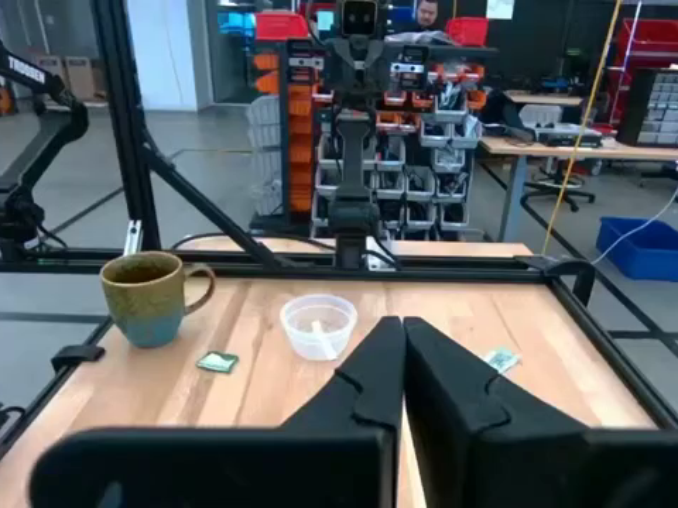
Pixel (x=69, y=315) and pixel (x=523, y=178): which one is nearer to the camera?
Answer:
Pixel (x=69, y=315).
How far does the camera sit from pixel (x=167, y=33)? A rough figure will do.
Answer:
5.1 meters.
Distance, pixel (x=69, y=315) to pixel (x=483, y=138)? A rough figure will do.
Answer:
2.1 meters.
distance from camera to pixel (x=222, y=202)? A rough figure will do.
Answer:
3.1 meters.
